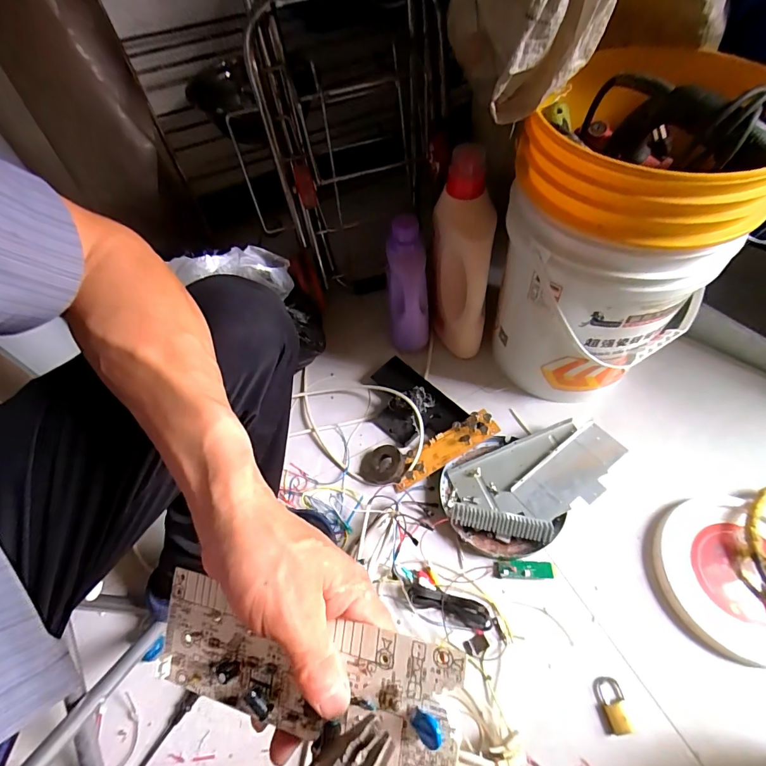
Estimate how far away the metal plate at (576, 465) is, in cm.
69.4
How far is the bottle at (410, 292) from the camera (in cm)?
81.7
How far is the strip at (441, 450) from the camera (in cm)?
74.3
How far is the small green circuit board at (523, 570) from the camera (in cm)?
64.8
